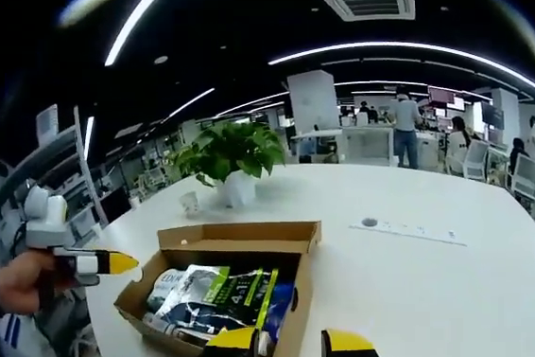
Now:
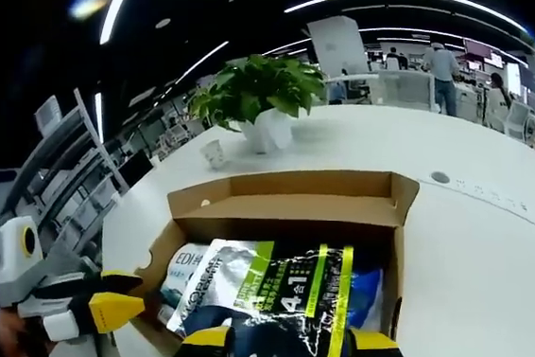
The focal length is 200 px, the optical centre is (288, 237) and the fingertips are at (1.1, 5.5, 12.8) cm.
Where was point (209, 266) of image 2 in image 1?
[186, 281]
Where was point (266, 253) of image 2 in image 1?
[224, 273]
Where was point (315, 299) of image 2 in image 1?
[251, 297]
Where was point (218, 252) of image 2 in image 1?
[192, 273]
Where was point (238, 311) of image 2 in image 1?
[203, 305]
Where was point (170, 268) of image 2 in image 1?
[156, 284]
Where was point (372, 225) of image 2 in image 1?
[287, 253]
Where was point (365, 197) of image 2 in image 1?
[297, 241]
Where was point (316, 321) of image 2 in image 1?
[250, 308]
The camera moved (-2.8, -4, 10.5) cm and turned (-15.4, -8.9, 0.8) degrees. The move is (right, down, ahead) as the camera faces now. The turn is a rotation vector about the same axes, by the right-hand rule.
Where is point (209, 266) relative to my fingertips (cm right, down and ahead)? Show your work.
In image 1: (186, 281)
Lens distortion: too large to triangulate
Depth ≈ 20.2 cm
Right of the camera ≈ -8.5 cm
Down from the camera ≈ 3.2 cm
From the fingertips = (right, down, depth) − fingertips = (-8.5, 3.2, 20.2) − (1.1, 5.5, 12.8) = (-9.6, -2.3, 7.4) cm
Would closing now pinch that exact spot? no
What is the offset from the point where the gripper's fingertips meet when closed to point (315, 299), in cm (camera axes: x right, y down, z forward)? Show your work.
In image 1: (251, 297)
Lens distortion: small
With the camera's turn undone = (251, 297) rotated by (15.4, 8.9, -0.8) degrees = (284, 241)
Shift in y = 241 − 299 = -58 px
Pixels from centre = 241 − 237 = 4 px
Depth = (focal length × move down − pixels from centre × move ahead) ÷ shift = (200 × (-4) − 4 × 10.5) ÷ (-58) = (-800 − 42) ÷ (-58) = -842 ÷ (-58) = 14.5 cm
Right of the camera ≈ 2.0 cm
Down from the camera ≈ 4.7 cm
From the fingertips = (right, down, depth) − fingertips = (2.0, 4.7, 14.5) − (1.1, 5.5, 12.8) = (0.9, -0.8, 1.7) cm
Would closing now pinch that exact spot? no
